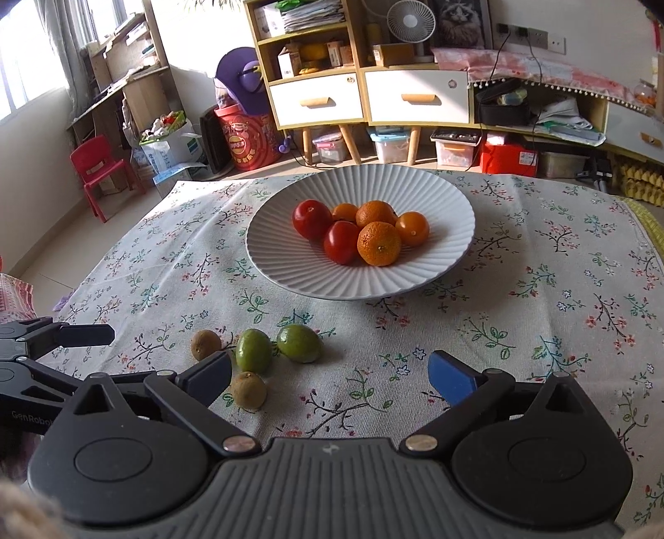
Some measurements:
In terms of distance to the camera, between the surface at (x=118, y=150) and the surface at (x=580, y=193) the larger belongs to the surface at (x=118, y=150).
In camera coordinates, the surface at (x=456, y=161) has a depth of 102.9 cm.
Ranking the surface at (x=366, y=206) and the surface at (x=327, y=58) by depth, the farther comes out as the surface at (x=327, y=58).
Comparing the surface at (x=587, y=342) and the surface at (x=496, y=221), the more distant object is the surface at (x=496, y=221).
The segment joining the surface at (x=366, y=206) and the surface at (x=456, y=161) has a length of 96.3 cm.
